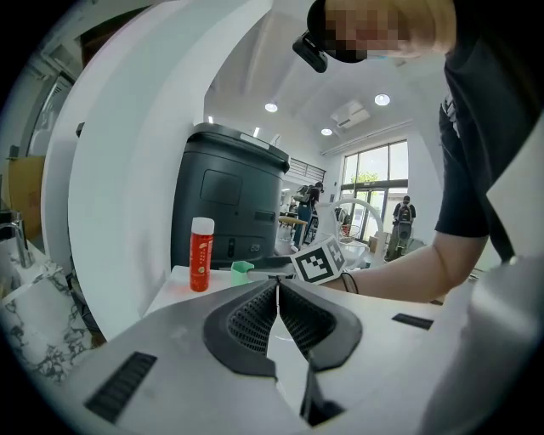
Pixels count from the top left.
(1) Out of the spot at (354, 231) and the spot at (231, 202), which one is the farther away?
Solution: The farther one is the spot at (354, 231).
(2) Out of the spot at (293, 158) and the spot at (382, 172), which one is the farther away?
Solution: The farther one is the spot at (293, 158).
(3) Out of the spot at (225, 209) and the spot at (274, 187), which one is the farther away?
Solution: The farther one is the spot at (274, 187).
(4) i need the depth for the spot at (371, 158)
Answer in m.
Solution: Somewhere near 4.56m.
